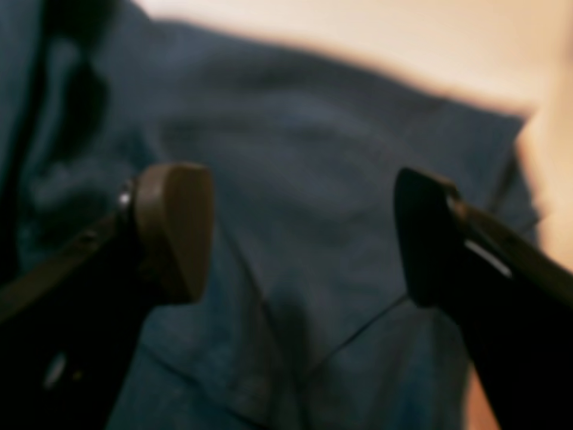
Does point (325, 56) sit beyond the 88 millimetres mark from the camera? True or false?
Answer:
true
Tell me the distance from the viewpoint to point (444, 136). Use mm. Spell it out.
Answer:
one hundred eighty-nine millimetres
Next, the distance between point (444, 136) and point (325, 56). Use mm. Spell it out.
Answer:
eighty-five millimetres
Compute the depth of point (267, 69) in camera coordinates. Use mm. Spell it out.
Answer:
one hundred eighty-seven millimetres
